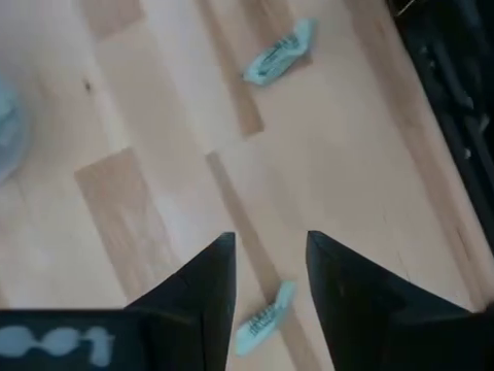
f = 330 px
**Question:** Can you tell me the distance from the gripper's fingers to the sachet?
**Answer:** 12.6 cm

